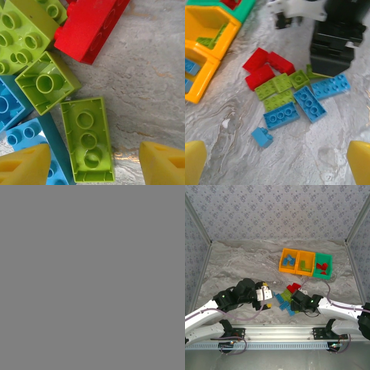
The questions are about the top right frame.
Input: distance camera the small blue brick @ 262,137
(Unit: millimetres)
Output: 271 millimetres
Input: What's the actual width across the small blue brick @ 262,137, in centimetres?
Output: 2.5 centimetres
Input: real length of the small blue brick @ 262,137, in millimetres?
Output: 41 millimetres
